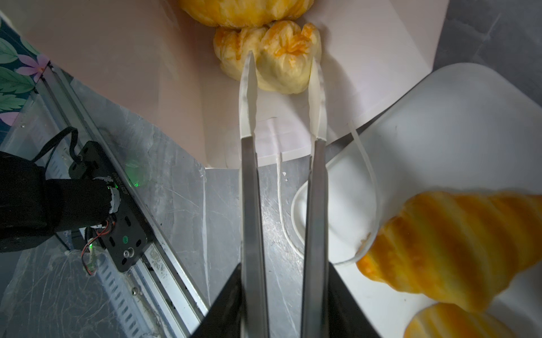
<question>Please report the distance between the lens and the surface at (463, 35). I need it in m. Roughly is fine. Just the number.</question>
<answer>0.18</answer>
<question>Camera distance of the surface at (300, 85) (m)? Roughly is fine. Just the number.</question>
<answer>0.16</answer>
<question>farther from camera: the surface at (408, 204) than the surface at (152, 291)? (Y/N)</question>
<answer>N</answer>
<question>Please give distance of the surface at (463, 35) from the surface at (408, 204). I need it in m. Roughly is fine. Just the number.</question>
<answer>0.16</answer>
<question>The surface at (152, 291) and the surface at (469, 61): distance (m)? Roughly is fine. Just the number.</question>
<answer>0.44</answer>
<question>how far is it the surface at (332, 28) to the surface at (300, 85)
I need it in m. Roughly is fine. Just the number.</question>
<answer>0.06</answer>
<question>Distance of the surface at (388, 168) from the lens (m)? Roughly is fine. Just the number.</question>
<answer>0.19</answer>
